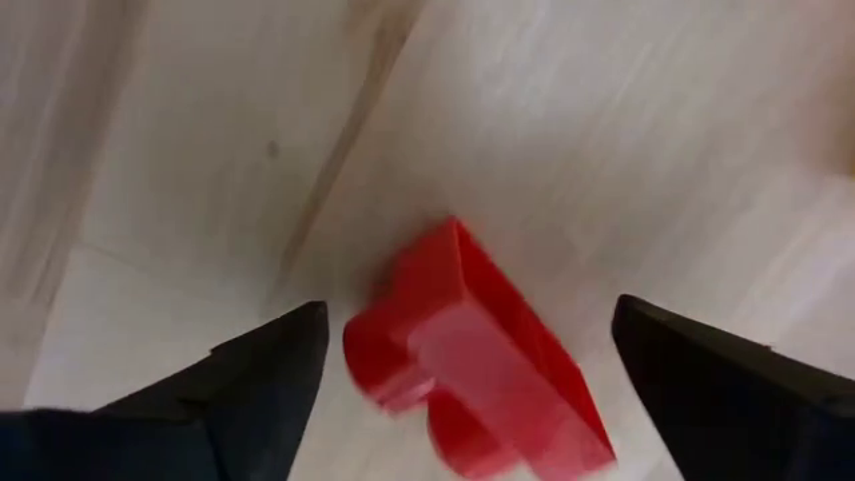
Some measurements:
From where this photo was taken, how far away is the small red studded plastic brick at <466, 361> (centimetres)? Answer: 8.3 centimetres.
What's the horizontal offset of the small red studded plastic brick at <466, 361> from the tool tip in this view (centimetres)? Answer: 0.3 centimetres to the left.
